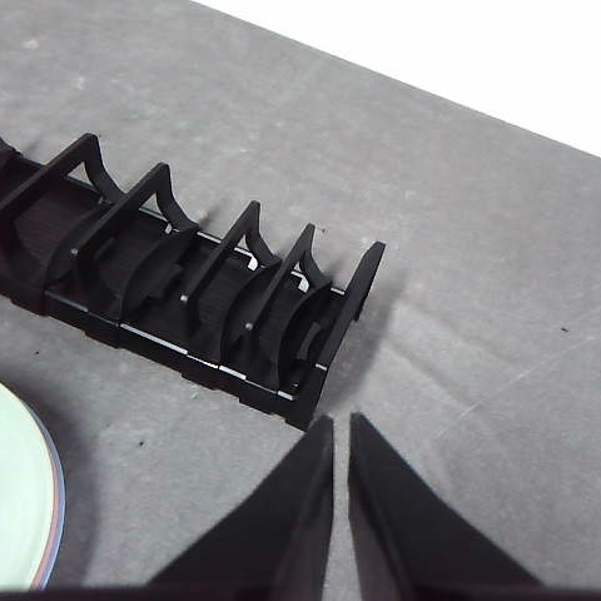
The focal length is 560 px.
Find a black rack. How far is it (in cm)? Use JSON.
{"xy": [249, 322], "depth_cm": 33.4}
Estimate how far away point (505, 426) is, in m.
0.414
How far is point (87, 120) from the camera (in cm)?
53.0
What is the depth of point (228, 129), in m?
0.566
